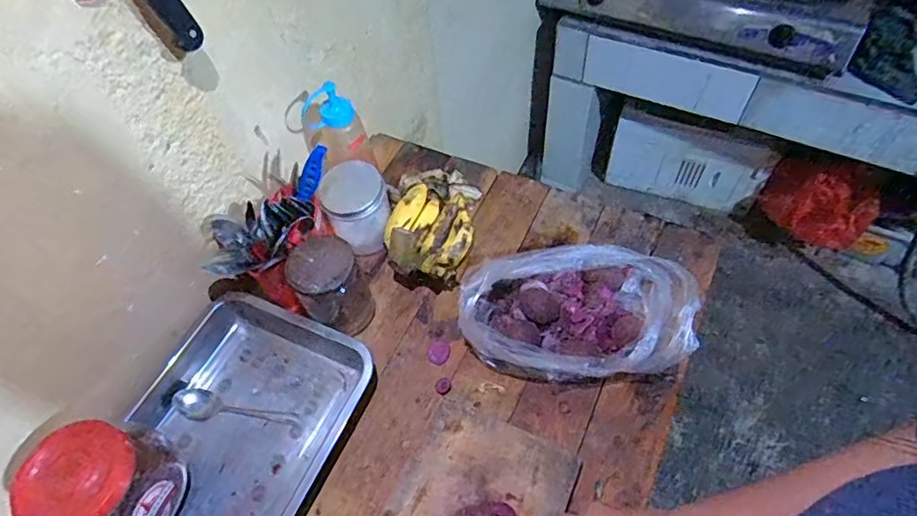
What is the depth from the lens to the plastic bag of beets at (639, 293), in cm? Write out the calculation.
Edges: (458, 321), (701, 302)
Real span across the view: about 30.4 cm
Span in the image = sqrt((701 - 458)^2 + (321 - 302)^2) = 244 px
Focal length: about 540 px
Distance from the camera = focal length * real span / span in the image = 540 * 30.4 / 244 = 67.3 cm
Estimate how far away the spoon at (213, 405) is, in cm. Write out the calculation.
Edges: (175, 408), (295, 414)
Real span across the view: about 14.8 cm
Span in the image = sqrt((295 - 175)^2 + (414 - 408)^2) = 120 px
Distance from the camera = focal length * real span / span in the image = 540 * 14.8 / 120 = 66.6 cm
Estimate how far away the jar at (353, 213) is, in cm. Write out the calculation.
Edges: (355, 160), (356, 254)
Real span across the view: about 13.4 cm
Span in the image = sqrt((356 - 355)^2 + (254 - 160)^2) = 94 px
Distance from the camera = focal length * real span / span in the image = 540 * 13.4 / 94 = 77.0 cm
